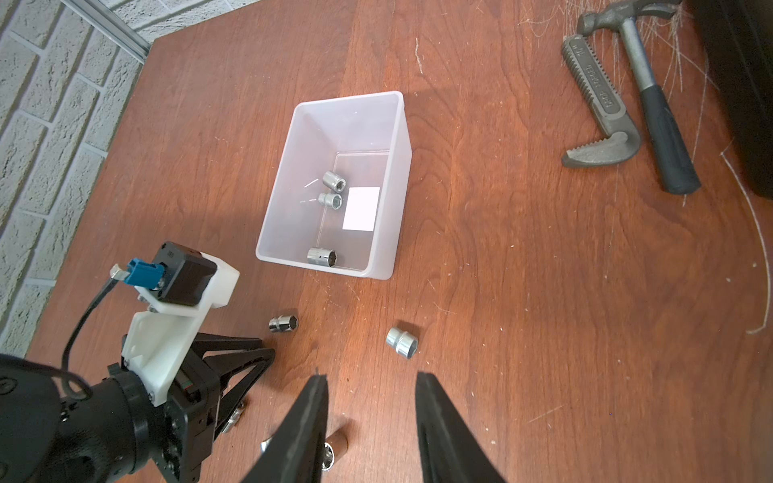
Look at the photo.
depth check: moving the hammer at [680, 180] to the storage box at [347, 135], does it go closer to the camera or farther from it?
farther

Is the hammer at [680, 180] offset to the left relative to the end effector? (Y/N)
N

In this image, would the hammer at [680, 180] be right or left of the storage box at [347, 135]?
right

